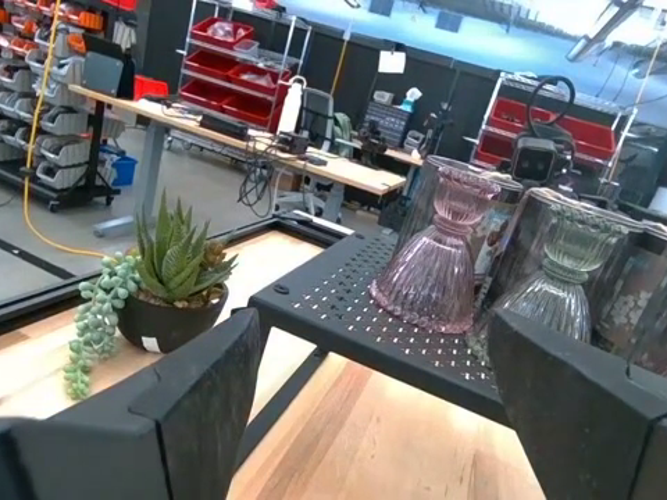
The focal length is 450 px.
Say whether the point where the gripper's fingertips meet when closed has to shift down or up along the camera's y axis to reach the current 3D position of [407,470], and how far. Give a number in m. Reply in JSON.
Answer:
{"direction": "down", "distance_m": 0.150}

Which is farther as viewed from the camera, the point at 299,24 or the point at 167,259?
the point at 299,24

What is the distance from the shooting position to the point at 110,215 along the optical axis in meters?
3.00

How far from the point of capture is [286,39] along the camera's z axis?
3956 millimetres

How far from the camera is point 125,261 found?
374 mm

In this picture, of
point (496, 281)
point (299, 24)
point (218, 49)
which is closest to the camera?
point (496, 281)

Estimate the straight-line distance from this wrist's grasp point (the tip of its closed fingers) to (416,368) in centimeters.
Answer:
12.4

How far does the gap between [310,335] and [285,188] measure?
10.232 ft

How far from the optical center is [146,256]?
0.36 meters

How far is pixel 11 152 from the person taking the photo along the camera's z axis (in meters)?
2.94

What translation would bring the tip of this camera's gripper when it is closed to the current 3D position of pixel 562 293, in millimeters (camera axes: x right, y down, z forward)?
(113, 4, 133)

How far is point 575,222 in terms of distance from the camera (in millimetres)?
237

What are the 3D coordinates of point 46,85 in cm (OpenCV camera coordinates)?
(-165.4, -94.9, 259.0)

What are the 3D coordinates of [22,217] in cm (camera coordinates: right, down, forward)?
(-181.4, -19.0, 262.1)

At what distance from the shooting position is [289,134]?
2.54m

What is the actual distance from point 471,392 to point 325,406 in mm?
200

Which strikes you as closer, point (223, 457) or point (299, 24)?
point (223, 457)

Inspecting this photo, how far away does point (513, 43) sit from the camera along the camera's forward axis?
386.3 cm

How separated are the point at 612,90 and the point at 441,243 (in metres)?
4.37

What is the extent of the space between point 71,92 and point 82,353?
114.53 inches

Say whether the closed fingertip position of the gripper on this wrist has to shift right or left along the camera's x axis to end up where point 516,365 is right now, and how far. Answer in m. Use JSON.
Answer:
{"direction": "right", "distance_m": 0.027}

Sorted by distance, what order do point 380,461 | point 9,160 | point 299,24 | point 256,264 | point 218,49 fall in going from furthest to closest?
point 299,24 → point 218,49 → point 9,160 → point 256,264 → point 380,461

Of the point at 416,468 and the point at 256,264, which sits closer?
the point at 416,468

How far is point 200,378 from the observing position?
0.230 ft

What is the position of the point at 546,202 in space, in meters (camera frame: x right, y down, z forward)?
(0.127, -0.028, 0.266)

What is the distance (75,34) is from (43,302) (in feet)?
8.81

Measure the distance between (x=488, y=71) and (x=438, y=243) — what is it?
4.01 meters
